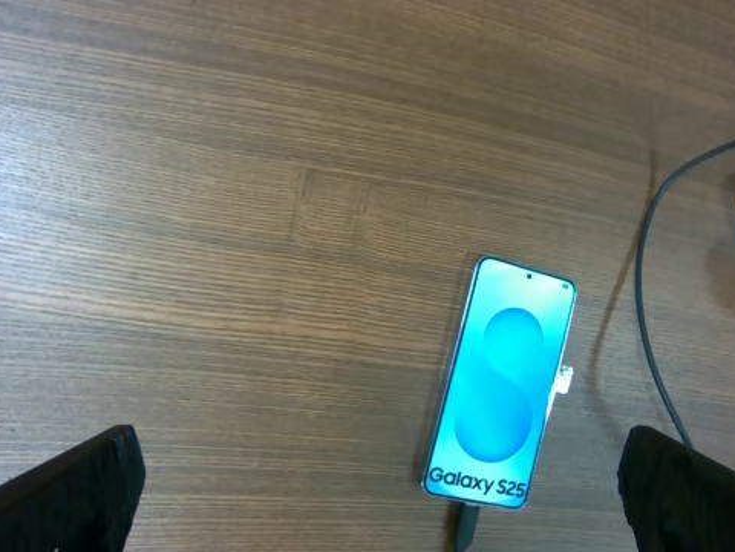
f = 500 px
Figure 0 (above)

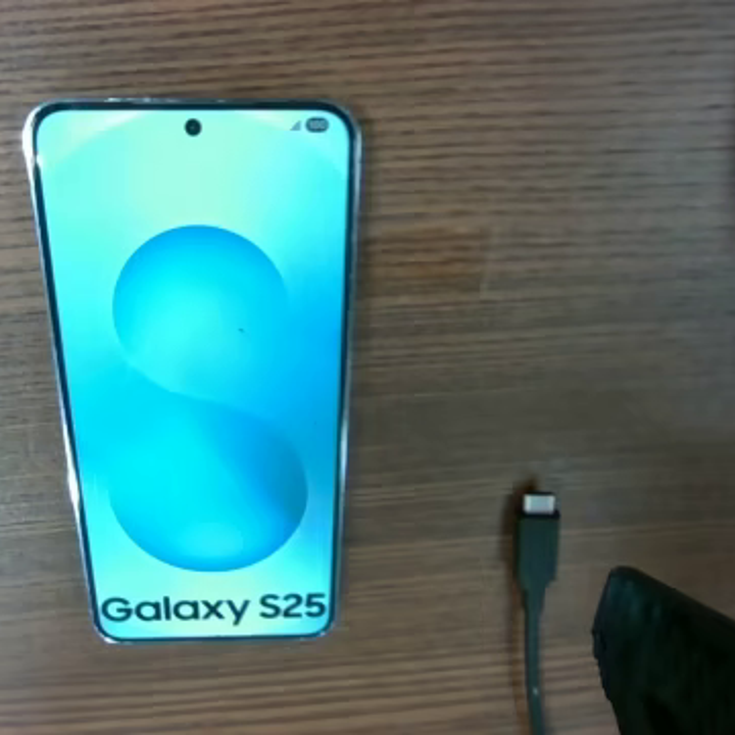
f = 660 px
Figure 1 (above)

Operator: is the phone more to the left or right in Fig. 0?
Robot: right
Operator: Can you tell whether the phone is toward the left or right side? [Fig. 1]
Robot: left
